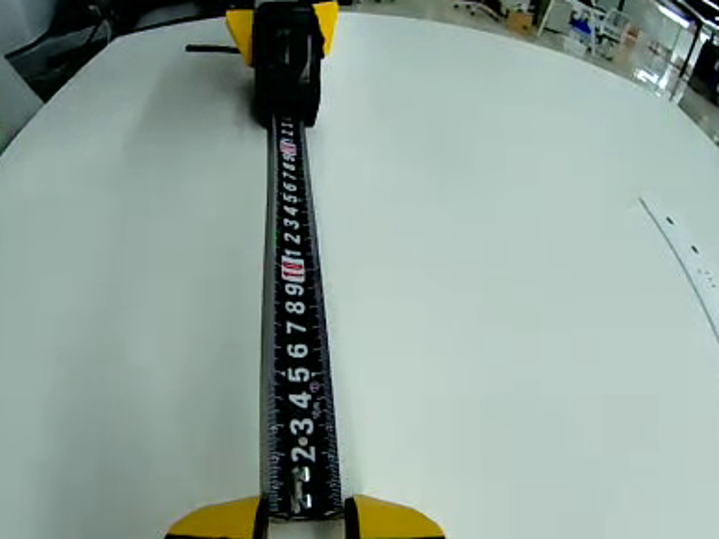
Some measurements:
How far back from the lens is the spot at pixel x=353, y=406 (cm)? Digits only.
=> 15
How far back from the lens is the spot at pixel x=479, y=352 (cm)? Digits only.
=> 17
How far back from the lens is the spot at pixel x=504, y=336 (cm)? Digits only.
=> 18
